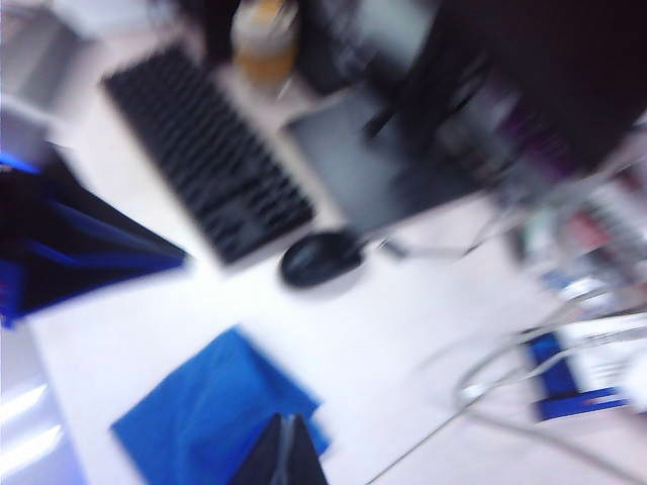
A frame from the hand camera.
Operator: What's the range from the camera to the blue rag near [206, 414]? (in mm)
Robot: 404 millimeters.
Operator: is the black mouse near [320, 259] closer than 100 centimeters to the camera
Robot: Yes.
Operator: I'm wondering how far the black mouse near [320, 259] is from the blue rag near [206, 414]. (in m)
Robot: 0.212 meters.
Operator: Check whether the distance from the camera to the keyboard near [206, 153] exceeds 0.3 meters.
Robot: Yes.
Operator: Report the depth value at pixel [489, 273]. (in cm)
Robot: 59.2 centimeters.
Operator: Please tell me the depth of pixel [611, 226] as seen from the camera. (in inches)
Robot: 22.9 inches.
